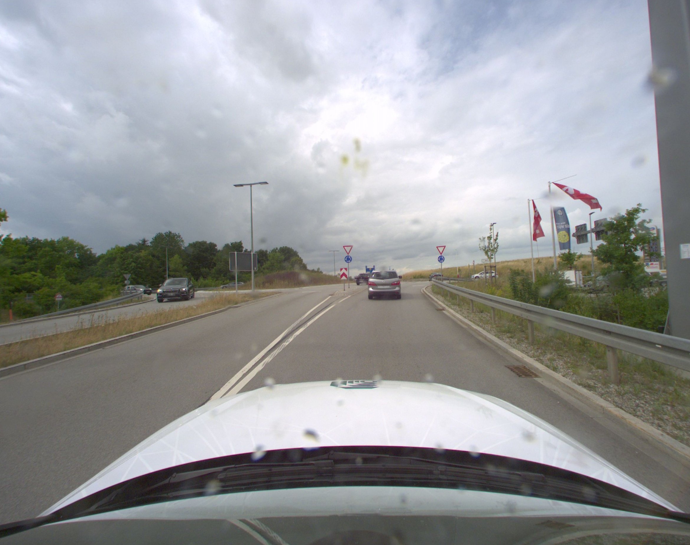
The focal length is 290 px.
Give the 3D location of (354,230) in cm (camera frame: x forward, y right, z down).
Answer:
(2190, 73, -320)

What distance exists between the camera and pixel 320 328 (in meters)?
7.93

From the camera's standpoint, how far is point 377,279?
568 inches

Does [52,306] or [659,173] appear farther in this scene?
[52,306]

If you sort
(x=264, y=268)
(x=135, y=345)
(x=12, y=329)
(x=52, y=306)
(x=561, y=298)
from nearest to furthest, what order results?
(x=135, y=345)
(x=12, y=329)
(x=561, y=298)
(x=52, y=306)
(x=264, y=268)

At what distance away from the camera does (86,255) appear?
69261 mm

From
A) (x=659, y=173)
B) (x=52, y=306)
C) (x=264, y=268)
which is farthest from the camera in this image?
(x=264, y=268)

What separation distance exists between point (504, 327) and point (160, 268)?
78.3 metres

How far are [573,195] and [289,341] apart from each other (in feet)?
68.1

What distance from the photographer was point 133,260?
61395 millimetres

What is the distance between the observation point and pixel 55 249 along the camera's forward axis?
65.5 meters

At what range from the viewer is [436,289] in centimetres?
1682

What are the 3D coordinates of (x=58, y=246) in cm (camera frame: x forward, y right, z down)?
(6435, -6316, -562)

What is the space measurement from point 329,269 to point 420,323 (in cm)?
1177

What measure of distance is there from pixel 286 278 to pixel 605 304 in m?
34.9

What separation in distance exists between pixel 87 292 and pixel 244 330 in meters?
38.4

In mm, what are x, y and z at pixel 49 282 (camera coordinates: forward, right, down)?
(32935, -33223, 1161)

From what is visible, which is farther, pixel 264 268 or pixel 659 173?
pixel 264 268

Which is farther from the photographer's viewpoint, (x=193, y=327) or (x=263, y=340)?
(x=193, y=327)

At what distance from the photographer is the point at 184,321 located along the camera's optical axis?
29.6 feet

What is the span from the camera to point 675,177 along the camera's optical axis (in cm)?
404

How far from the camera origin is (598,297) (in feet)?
47.7

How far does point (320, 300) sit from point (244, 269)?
17.9 feet
